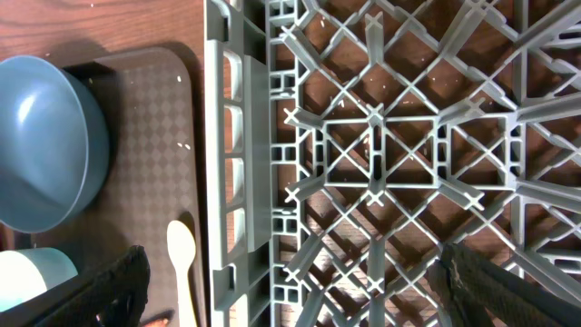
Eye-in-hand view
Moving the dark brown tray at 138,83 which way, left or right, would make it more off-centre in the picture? left
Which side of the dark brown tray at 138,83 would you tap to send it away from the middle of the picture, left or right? right
